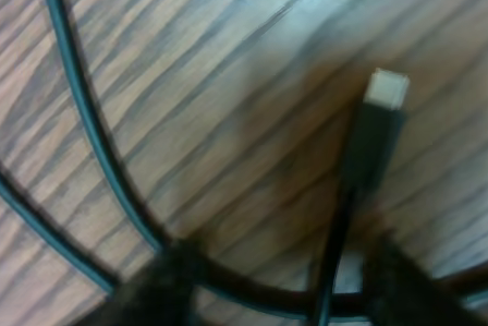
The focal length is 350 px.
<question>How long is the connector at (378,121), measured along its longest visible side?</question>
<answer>That's around 3.0 centimeters.</answer>
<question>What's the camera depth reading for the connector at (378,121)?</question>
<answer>It's 8.3 centimeters away.</answer>
